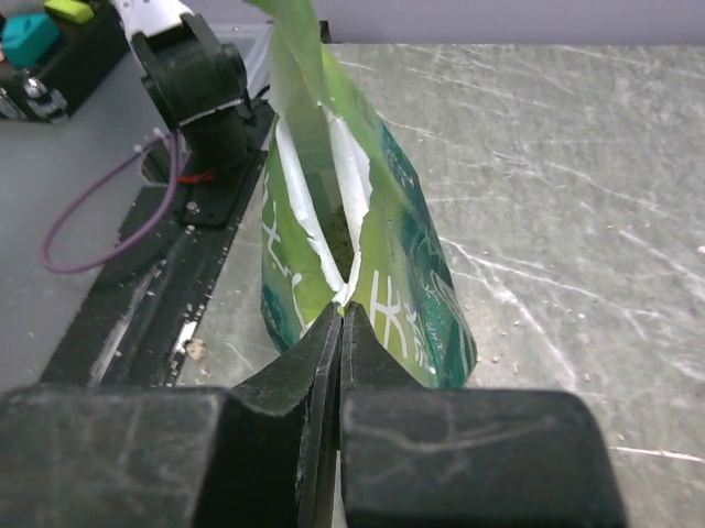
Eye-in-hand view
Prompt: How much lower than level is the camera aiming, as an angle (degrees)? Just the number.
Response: 56

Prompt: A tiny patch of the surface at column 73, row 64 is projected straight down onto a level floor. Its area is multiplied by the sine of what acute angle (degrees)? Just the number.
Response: 3

